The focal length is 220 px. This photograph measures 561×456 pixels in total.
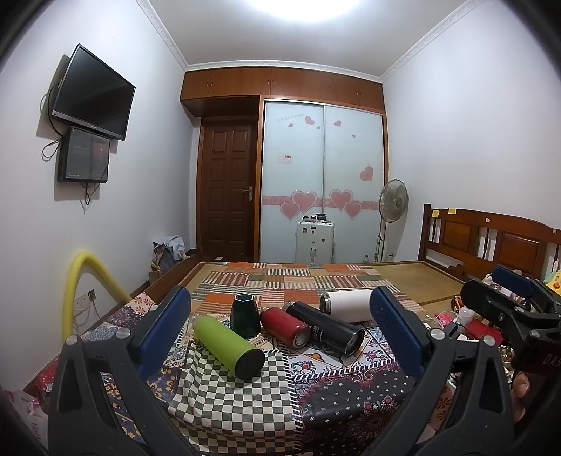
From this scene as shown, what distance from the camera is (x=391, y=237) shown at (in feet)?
7.365

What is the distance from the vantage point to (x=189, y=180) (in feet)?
9.324

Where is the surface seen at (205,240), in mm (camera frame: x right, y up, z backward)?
(-1090, -202, -3009)

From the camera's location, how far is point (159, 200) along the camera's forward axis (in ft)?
6.502

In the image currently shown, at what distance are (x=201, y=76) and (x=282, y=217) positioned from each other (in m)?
2.068

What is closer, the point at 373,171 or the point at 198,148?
the point at 373,171

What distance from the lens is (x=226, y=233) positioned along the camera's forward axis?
2.998 m

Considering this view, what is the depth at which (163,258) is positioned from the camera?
6.004 ft

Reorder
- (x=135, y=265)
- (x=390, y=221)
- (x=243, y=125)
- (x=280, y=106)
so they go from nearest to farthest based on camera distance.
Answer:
1. (x=135, y=265)
2. (x=390, y=221)
3. (x=280, y=106)
4. (x=243, y=125)

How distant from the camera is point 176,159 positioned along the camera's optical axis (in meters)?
2.342

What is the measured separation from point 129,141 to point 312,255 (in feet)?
6.408

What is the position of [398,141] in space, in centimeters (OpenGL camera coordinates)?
(134.5, 96.5, -205.5)

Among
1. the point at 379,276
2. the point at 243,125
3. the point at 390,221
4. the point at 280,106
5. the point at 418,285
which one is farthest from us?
the point at 243,125

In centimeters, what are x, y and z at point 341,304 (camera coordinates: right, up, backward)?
(14.3, -18.5, -46.9)

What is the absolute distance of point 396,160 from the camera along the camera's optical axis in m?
2.155

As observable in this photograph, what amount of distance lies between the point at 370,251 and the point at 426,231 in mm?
918

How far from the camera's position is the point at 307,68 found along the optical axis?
2.110m

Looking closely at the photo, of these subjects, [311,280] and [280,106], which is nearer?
[311,280]

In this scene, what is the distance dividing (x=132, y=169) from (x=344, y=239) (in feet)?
7.554

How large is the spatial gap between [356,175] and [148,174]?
222.6 cm

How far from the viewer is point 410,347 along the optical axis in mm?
65

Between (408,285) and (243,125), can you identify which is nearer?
(408,285)

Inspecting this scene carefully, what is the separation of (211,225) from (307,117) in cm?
194.5
